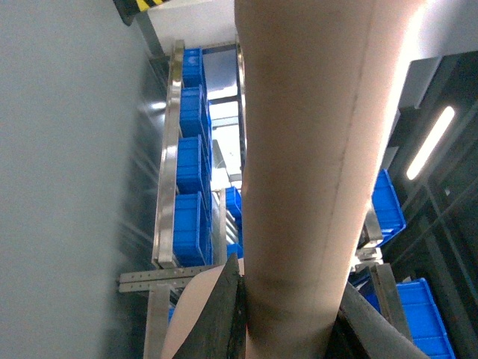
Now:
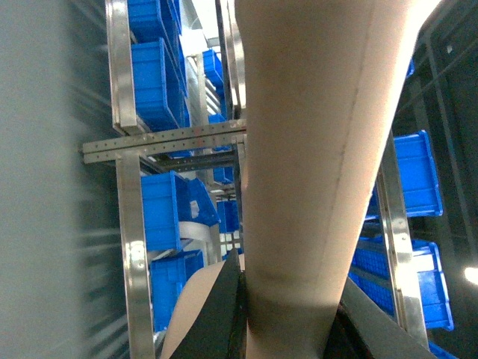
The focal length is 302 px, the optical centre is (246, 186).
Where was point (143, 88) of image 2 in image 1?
[180, 230]
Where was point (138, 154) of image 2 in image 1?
[169, 287]
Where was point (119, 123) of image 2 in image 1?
[157, 258]
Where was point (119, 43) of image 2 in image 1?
[166, 195]
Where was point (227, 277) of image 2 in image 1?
on the gripper
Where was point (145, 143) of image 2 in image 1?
[175, 276]
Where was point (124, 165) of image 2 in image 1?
[155, 297]
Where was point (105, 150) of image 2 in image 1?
[139, 281]
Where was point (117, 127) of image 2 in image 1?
[155, 262]
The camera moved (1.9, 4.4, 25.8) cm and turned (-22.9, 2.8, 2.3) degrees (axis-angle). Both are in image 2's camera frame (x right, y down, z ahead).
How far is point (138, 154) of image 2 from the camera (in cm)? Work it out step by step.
In image 1: (169, 287)
Lens distortion: small
Corrected for the turn = (169, 287) rotated by (22.9, -2.8, -2.3) degrees = (159, 166)
Shift in x = 159 − 138 = 21 px
Pixels from centre = 159 − 246 = -87 px
Depth = (focal length × move right − pixels from centre × move ahead) ÷ shift = (302 × 1.9 − (-87) × 25.8) ÷ 21 = (573.8 − (-2244.6)) ÷ 21 = 2818.4 ÷ 21 = 134.2 cm
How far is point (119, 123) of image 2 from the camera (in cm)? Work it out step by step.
In image 1: (157, 258)
Lens distortion: small
Corrected for the turn = (157, 258) rotated by (22.9, -2.8, -2.3) degrees = (143, 140)
Shift in x = 143 − 119 = 24 px
Pixels from centre = 143 − 246 = -103 px
Depth = (focal length × move right − pixels from centre × move ahead) ÷ shift = (302 × 1.9 − (-103) × 25.8) ÷ 24 = (573.8 − (-2657.4)) ÷ 24 = 3231.2 ÷ 24 = 134.6 cm
